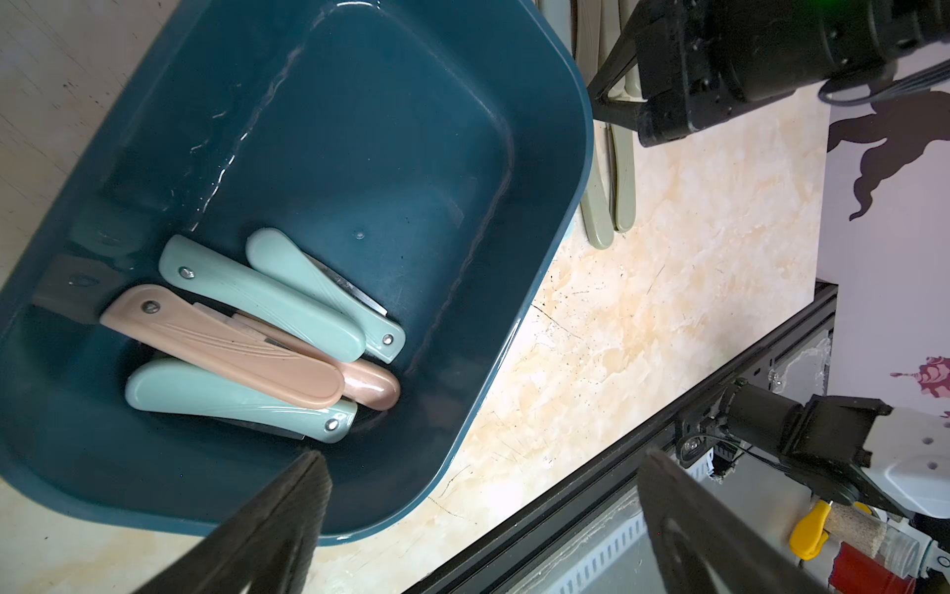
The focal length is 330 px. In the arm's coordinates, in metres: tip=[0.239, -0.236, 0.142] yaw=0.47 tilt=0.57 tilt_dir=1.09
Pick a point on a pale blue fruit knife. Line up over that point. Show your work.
Pale blue fruit knife: at (169, 386)
Going straight down, the gripper lands at: (385, 351)
Gap right in the picture ≈ -0.094 m
Gap up in the picture ≈ 0.004 m
Picture right, in the arm's axes = (cos(yaw), sin(yaw)) = (cos(0.47), sin(0.47)) = (0.892, 0.453)
Picture up, in the arm's axes = (-sin(yaw), cos(yaw)) = (-0.453, 0.892)
Move = gap right × picture right + gap up × picture up = -0.094 × (0.892, 0.453) + 0.004 × (-0.453, 0.892) = (-0.086, -0.039) m
Goal = tip + move = (0.239, -0.236) + (-0.086, -0.039) = (0.153, -0.275) m
Distance to move = √((-0.086)² + (-0.039)²) = 0.094 m
Already lined up (within 0.02 m)? 0.094 ≥ 0.02, so no
